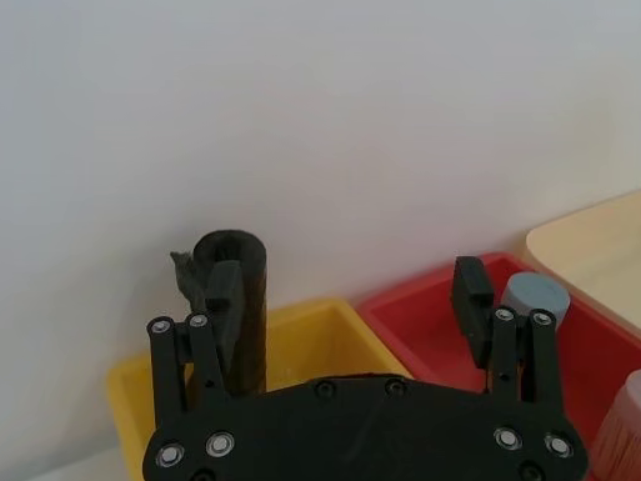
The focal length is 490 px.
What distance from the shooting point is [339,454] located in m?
0.11

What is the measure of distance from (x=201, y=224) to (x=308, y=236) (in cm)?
7.8

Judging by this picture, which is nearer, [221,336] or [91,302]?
[221,336]

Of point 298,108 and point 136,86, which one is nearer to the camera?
point 136,86

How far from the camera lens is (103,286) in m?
0.30

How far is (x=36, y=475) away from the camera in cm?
34.7

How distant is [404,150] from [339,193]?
0.06 m

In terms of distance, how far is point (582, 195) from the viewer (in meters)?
0.53

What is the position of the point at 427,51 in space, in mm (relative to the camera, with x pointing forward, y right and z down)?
(326, 72, -127)

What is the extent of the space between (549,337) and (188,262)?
195mm

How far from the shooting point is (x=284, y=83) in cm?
28.0

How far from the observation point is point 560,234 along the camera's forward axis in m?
0.53

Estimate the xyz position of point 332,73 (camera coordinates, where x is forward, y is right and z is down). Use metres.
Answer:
(0.294, 0.008, -0.101)

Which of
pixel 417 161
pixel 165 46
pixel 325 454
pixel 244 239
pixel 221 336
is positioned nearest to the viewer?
pixel 325 454

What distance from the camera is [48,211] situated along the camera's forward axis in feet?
0.86

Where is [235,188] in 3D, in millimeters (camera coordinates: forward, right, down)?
(305, -52, -33)

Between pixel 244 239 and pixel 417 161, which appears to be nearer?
pixel 244 239

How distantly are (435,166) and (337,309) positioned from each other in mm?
137

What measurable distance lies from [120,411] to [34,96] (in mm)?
184

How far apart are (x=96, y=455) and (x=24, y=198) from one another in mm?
200

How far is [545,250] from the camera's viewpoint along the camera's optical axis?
1.705ft

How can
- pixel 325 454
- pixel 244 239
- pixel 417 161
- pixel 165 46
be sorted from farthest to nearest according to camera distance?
1. pixel 417 161
2. pixel 244 239
3. pixel 165 46
4. pixel 325 454

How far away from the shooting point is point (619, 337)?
0.38m
